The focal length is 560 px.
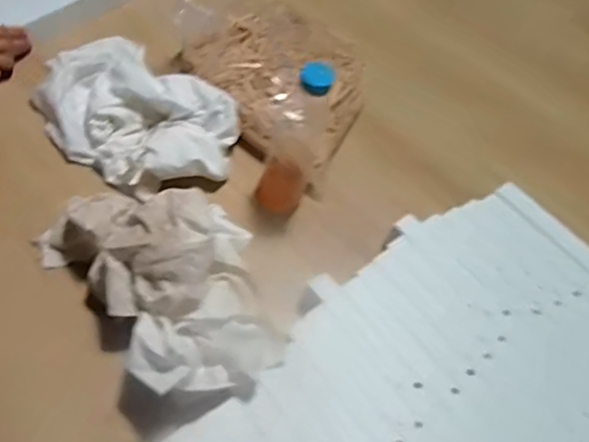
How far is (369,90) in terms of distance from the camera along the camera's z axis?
107.4 centimetres

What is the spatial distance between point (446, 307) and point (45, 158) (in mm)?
501

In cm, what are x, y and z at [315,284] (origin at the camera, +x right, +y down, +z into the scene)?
(1.7, 6.5, 61.0)

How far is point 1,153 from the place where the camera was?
2.199 feet

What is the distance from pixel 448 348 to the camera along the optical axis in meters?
0.605

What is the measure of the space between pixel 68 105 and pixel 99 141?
0.328ft

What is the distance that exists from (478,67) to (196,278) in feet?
2.427

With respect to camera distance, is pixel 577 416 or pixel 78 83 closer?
pixel 577 416

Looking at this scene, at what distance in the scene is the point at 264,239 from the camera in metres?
0.711

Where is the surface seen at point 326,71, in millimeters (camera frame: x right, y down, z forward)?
(27, -142, 535)

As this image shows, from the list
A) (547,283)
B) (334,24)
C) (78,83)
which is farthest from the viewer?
(334,24)

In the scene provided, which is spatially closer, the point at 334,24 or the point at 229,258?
the point at 229,258

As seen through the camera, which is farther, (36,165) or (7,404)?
(36,165)

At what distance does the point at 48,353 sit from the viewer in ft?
1.855

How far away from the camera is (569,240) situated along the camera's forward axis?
0.689 m

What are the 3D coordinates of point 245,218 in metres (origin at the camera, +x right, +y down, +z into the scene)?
(-0.066, -0.005, 0.712)

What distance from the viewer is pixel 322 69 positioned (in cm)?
53.5

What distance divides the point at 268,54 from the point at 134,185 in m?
0.271

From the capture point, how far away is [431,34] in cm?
105.1

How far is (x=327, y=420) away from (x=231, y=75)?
43.4 cm

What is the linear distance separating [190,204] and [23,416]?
26.9 cm

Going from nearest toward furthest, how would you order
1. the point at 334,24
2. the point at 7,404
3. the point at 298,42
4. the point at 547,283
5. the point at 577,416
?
1. the point at 7,404
2. the point at 577,416
3. the point at 547,283
4. the point at 298,42
5. the point at 334,24

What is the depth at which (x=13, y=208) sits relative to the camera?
64.3cm
